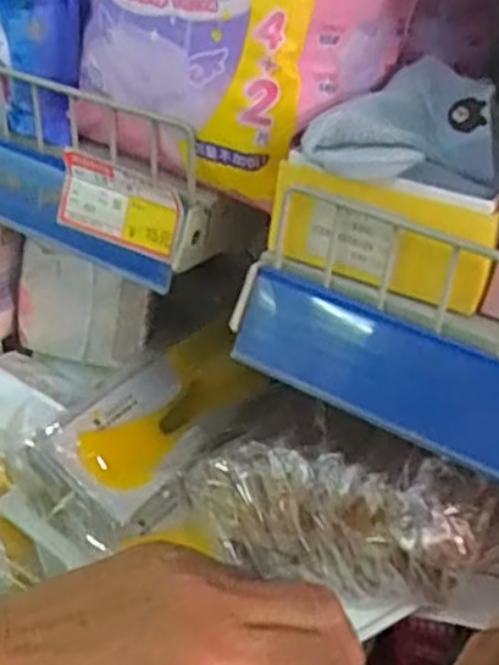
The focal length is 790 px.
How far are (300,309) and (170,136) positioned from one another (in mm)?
101

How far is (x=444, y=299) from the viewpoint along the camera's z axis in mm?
310

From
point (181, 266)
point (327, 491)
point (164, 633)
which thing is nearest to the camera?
point (164, 633)

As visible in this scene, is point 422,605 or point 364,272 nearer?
point 364,272

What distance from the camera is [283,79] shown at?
12.66 inches

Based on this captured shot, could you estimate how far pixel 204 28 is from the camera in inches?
12.53

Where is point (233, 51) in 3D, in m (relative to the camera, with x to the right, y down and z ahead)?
(-0.007, -0.117, 0.318)

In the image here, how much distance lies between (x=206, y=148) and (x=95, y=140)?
0.080 meters

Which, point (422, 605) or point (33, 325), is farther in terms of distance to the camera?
point (33, 325)

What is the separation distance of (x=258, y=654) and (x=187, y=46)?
0.232 metres

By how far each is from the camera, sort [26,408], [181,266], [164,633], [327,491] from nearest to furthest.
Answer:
[164,633] < [181,266] < [327,491] < [26,408]

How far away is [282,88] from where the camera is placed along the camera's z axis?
0.323 meters

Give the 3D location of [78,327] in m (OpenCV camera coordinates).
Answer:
(-0.116, -0.004, 0.535)

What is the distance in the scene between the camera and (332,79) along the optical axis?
0.338 m

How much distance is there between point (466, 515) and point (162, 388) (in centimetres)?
20.0

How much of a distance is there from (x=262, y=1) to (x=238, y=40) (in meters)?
0.019

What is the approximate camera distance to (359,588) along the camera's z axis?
16.48 inches

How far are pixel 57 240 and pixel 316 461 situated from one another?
0.569ft

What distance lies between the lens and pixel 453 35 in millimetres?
448

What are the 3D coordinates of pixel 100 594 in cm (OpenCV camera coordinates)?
(-5.0, 8.6, 27.2)

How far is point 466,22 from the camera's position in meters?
0.456

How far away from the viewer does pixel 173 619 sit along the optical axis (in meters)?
0.257
